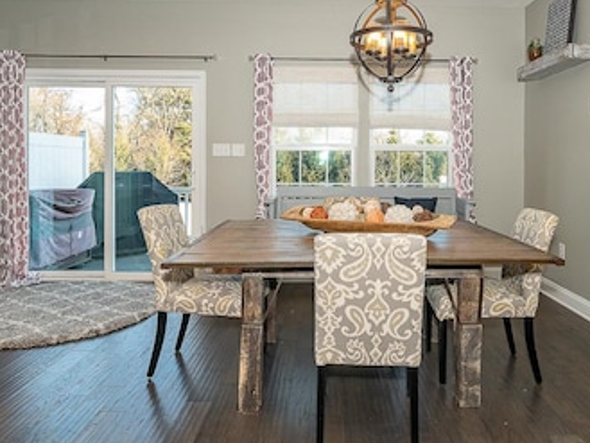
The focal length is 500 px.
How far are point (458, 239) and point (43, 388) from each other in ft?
7.39

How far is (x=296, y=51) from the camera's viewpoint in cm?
461

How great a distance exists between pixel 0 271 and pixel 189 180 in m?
1.84

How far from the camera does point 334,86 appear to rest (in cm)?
464

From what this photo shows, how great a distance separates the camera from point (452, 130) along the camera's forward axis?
4520mm

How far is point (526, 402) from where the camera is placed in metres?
2.40

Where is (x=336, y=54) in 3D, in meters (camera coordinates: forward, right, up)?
(4.59, 0.41, 1.61)

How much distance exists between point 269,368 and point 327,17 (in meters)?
3.23

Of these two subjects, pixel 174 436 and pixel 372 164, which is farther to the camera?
pixel 372 164

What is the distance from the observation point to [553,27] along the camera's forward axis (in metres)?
3.80

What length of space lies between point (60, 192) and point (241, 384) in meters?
3.39

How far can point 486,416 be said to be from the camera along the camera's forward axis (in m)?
2.29

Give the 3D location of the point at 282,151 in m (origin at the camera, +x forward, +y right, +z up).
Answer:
(4.81, -0.10, 0.70)

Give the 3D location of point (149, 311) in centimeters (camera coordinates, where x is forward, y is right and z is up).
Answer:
(397, -107, -65)

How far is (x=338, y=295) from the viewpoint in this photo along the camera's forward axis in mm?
1974

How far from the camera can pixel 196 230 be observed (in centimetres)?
487

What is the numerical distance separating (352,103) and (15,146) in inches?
123

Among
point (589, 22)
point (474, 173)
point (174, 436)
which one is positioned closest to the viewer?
point (174, 436)

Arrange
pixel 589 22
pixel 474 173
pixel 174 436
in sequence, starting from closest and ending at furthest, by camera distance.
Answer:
pixel 174 436 < pixel 589 22 < pixel 474 173

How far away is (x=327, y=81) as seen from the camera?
464 centimetres

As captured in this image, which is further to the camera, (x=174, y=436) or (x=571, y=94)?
(x=571, y=94)

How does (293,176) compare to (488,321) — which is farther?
(293,176)

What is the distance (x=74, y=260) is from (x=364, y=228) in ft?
11.9
